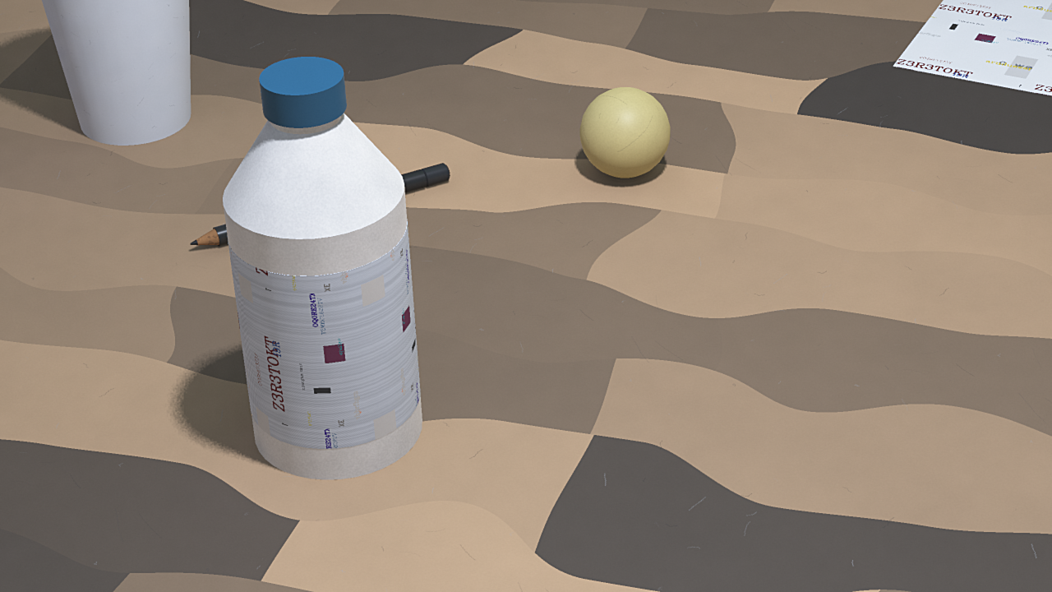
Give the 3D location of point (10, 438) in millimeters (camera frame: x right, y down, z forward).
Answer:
(-205, 57, 791)

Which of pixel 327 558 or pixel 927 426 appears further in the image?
pixel 927 426

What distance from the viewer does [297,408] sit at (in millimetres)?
746

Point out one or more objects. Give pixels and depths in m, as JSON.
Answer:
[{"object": "ball", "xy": [625, 132], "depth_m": 0.920}]

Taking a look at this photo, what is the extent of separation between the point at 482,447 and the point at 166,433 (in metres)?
0.127

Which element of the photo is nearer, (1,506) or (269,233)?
(269,233)

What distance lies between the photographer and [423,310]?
0.858 m

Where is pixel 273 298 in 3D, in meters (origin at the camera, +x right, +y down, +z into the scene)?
(-0.092, 0.001, 0.720)

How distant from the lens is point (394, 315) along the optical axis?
0.738 metres

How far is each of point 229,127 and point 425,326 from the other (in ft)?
0.700

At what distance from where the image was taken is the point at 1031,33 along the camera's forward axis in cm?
106.2

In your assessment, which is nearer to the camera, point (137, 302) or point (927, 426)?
point (927, 426)

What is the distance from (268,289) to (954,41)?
1.591ft

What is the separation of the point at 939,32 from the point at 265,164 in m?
0.487

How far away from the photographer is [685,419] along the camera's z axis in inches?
30.99

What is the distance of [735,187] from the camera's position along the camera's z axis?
93.8 cm

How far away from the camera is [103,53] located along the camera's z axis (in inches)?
37.67

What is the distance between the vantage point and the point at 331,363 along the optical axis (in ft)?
2.404
